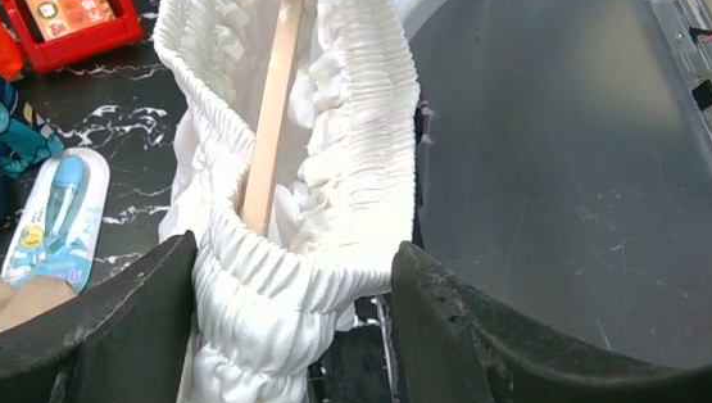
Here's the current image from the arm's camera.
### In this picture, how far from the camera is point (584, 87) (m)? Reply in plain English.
Depth: 0.709 meters.

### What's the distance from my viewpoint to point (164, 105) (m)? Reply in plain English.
Depth: 0.587 meters.

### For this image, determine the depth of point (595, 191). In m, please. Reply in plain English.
It's 0.647 meters away.

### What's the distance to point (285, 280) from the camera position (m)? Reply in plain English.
Looks like 0.127 meters.

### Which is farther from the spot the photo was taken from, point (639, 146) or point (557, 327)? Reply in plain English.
I'd go with point (639, 146).

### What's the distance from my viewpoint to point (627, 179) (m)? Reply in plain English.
Roughly 0.664 meters from the viewpoint.

